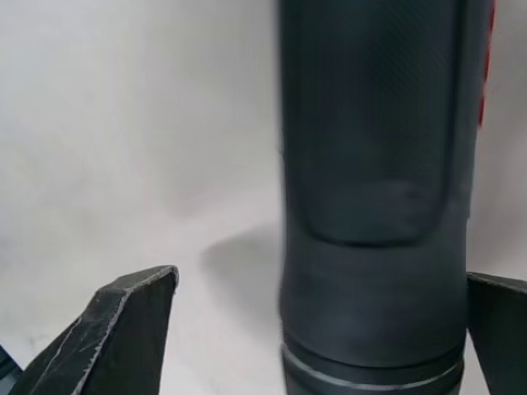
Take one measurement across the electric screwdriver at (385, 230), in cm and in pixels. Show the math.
Physical size ≈ 3.2 cm
Opposite edges: (285, 230), (465, 230)
Size in pixels = 465 − 285 = 180 px
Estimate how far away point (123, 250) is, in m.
0.119
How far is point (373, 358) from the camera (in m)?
0.077
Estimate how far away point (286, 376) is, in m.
0.091
